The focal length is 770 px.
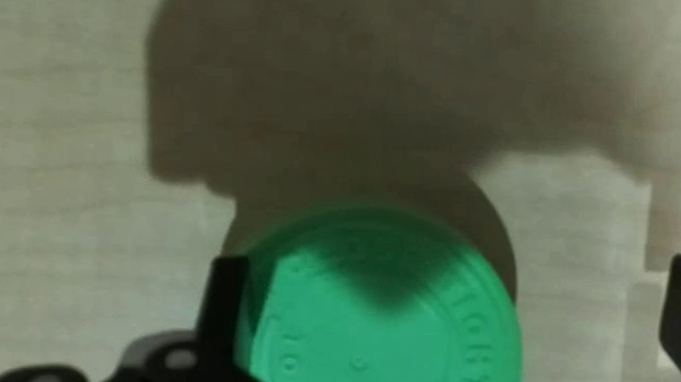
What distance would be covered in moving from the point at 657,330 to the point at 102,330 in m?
0.133

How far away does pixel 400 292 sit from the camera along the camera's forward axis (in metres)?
0.165

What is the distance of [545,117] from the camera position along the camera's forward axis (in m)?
0.176

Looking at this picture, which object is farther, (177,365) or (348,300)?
(348,300)

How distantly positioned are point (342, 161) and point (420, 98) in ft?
0.075

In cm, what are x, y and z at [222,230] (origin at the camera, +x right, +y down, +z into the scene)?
(-2.8, 0.9, 17.8)

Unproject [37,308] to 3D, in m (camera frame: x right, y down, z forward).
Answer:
(-0.072, 0.028, 0.179)

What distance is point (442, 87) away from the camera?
0.175 meters

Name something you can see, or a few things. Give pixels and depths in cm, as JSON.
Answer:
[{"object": "lid", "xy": [388, 336], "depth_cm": 16.6}]

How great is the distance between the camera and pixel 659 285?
0.183m

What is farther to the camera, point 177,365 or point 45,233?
point 45,233

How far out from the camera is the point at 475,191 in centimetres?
17.8

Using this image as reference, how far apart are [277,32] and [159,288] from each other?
66mm

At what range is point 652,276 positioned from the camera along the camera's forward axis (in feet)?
0.599

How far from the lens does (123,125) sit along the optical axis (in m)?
0.174

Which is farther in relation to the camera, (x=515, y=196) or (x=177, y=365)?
(x=515, y=196)

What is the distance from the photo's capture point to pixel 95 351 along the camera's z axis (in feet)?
0.595

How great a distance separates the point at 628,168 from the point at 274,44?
3.38 inches
